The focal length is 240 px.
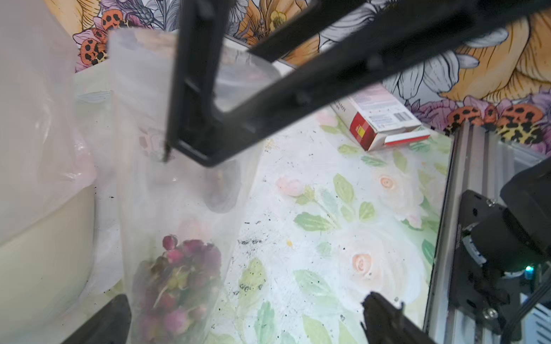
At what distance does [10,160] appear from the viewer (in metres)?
0.102

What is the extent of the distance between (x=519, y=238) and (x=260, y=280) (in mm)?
289

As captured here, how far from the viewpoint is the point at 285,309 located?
27.0 centimetres

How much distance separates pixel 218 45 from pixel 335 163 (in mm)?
392

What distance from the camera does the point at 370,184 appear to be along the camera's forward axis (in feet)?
1.348

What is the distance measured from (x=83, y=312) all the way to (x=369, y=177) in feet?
1.391

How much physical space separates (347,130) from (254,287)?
1.091ft

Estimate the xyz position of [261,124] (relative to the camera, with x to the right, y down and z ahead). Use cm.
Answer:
(-0.4, -1.2, 6.1)

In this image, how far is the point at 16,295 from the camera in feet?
0.513

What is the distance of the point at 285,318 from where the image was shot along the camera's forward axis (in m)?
0.264

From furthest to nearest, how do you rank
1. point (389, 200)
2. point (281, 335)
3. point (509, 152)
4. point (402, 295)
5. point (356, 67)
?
point (509, 152), point (389, 200), point (402, 295), point (281, 335), point (356, 67)

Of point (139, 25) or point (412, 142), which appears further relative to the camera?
point (139, 25)

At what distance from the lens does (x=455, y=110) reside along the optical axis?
572mm

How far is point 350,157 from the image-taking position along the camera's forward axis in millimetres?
439

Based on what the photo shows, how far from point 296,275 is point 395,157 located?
29.1cm

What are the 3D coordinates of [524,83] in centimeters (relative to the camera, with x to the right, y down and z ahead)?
(46.0, -15.5, 49.8)

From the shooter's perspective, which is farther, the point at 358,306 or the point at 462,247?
the point at 462,247

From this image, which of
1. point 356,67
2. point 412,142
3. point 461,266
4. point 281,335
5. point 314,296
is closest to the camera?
point 356,67

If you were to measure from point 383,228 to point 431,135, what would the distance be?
27.1 centimetres

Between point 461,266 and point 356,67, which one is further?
point 461,266

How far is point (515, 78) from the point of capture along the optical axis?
49.9cm

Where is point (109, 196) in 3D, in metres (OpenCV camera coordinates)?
(-0.231, 0.031, 0.308)

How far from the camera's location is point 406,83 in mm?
589
